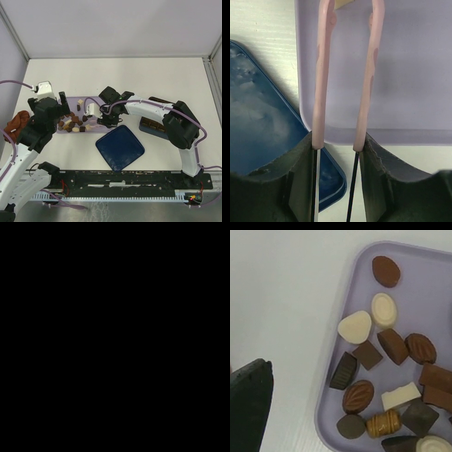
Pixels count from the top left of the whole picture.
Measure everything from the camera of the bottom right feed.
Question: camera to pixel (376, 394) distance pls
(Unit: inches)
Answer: 14.2 inches

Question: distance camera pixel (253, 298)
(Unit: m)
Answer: 0.404 metres

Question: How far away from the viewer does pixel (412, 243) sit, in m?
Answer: 0.403 metres

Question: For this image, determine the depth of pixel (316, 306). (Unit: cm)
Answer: 39.5 centimetres

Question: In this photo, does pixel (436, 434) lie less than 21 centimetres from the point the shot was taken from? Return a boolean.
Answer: false

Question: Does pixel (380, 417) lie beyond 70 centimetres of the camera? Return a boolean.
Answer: false

